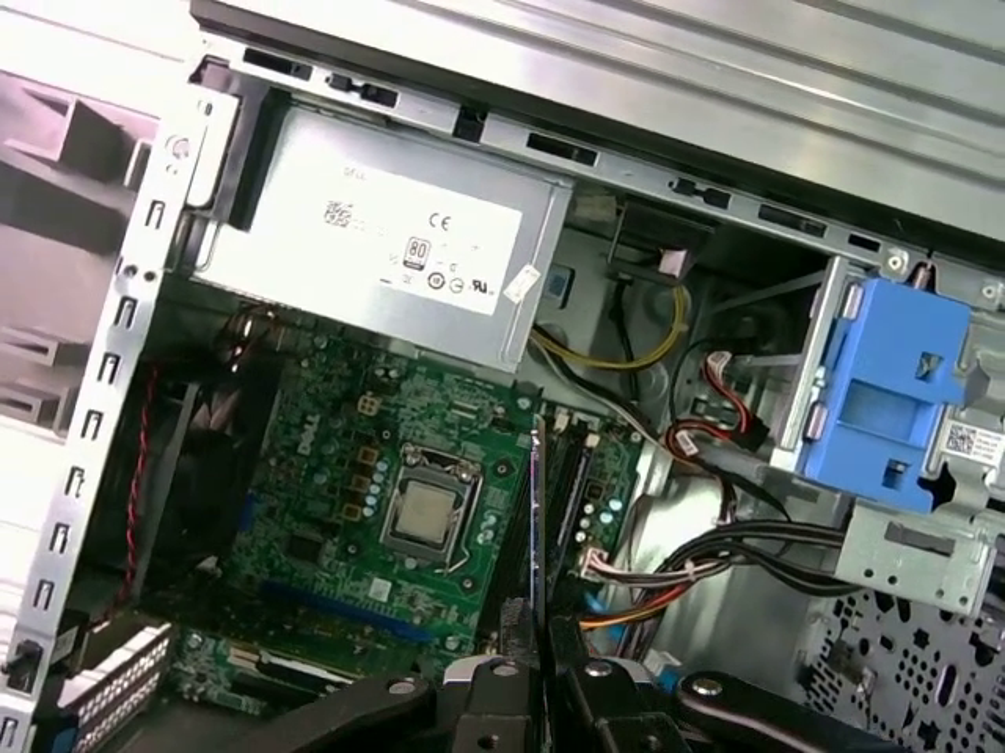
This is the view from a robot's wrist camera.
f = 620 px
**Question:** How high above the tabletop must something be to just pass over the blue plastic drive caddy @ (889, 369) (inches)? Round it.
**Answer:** 7in

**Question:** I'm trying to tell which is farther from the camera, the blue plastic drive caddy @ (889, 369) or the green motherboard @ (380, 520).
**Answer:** The green motherboard

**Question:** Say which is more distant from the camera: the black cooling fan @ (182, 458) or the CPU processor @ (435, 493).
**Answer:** The CPU processor

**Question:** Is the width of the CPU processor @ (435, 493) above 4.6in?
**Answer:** Nope

